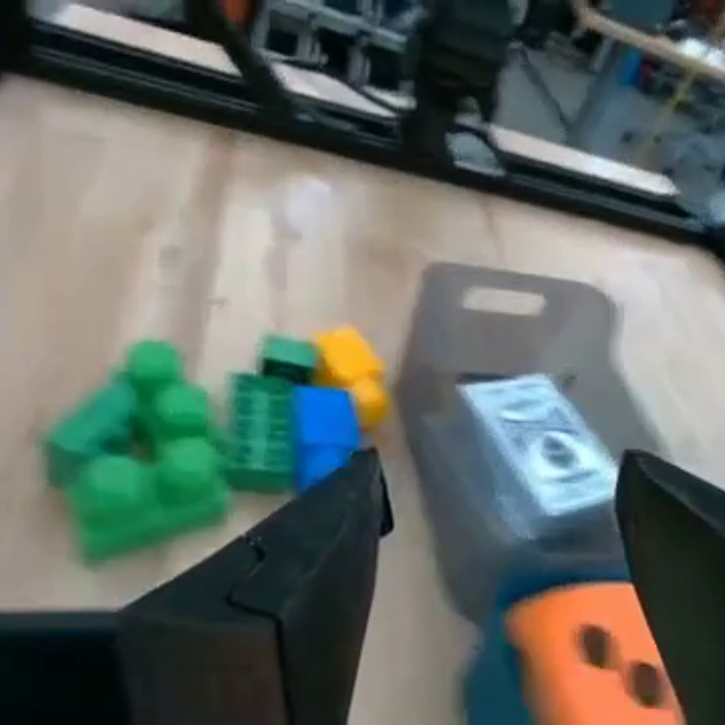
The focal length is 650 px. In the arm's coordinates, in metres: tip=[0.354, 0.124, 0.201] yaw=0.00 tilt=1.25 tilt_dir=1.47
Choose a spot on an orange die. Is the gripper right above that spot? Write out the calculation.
Orange die: at (595, 643)
Spot straight below the gripper: below the image
Offset right in the image ≈ 0.087 m
Offset up in the image ≈ 0.045 m
Image right, in the arm's axes = (cos(yaw), sin(yaw)) = (cos(0.00), sin(0.00)) = (1.000, 0.000)
Image up, in the arm's axes = (-sin(yaw), cos(yaw)) = (0.000, 1.000)
Move = offset right × image right + offset up × image up = 0.087 × (1.000, 0.000) + 0.045 × (0.000, 1.000) = (0.087, 0.045) m
New position = tip + move = (0.354, 0.124) + (0.087, 0.045) = (0.441, 0.169) m
Length of the move = √(0.087² + 0.045²) = 0.098 m
Lined up (within 0.02 m)? 0.098 ≥ 0.02, so no
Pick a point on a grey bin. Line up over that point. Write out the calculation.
Grey bin: at (516, 411)
Spot straight below the gripper: below the image
Offset right in the image ≈ 0.084 m
Offset up in the image ≈ 0.199 m
Image right, in the arm's axes = (cos(yaw), sin(yaw)) = (cos(0.00), sin(0.00)) = (1.000, 0.000)
Image up, in the arm's axes = (-sin(yaw), cos(yaw)) = (0.000, 1.000)
Move = offset right × image right + offset up × image up = 0.084 × (1.000, 0.000) + 0.199 × (0.000, 1.000) = (0.084, 0.199) m
New position = tip + move = (0.354, 0.124) + (0.084, 0.199) = (0.438, 0.323) m
Length of the move = √(0.084² + 0.199²) = 0.216 m
Already lined up (within 0.02 m)? 0.216 ≥ 0.02, so no
